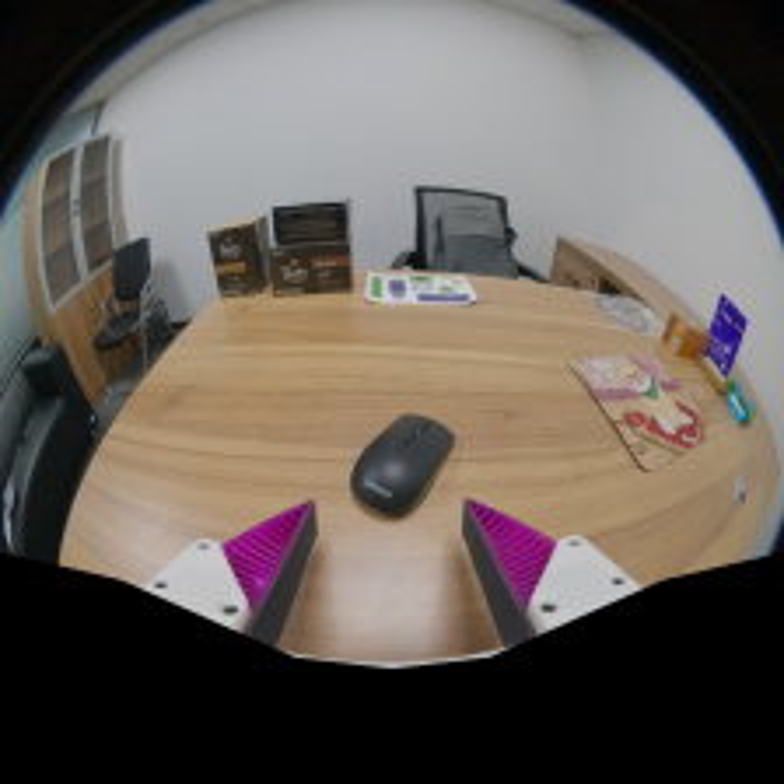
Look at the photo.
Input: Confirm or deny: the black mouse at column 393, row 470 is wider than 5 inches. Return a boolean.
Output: False
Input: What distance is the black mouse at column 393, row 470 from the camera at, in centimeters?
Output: Around 22.8 centimeters
